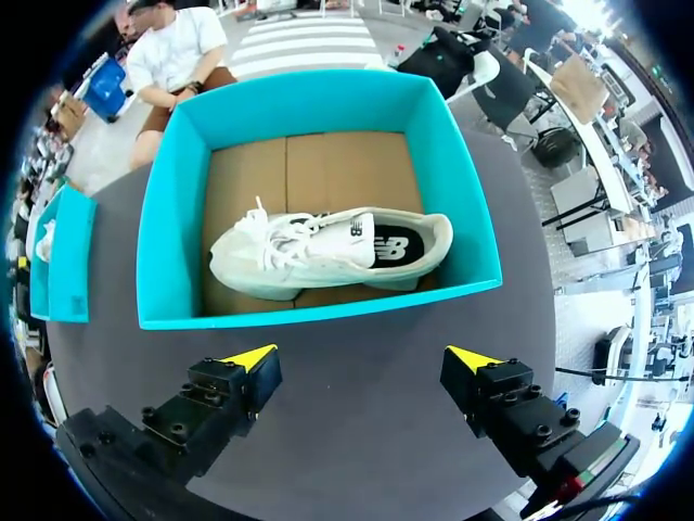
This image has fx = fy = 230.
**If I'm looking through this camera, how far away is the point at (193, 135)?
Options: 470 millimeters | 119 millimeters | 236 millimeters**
236 millimeters

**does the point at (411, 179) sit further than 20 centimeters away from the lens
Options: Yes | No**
Yes

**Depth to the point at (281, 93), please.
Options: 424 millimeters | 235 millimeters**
235 millimeters

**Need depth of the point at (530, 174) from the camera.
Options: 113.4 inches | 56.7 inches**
56.7 inches

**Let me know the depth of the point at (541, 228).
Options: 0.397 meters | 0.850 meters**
0.397 meters

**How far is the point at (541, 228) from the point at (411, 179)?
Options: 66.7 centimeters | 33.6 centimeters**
33.6 centimeters

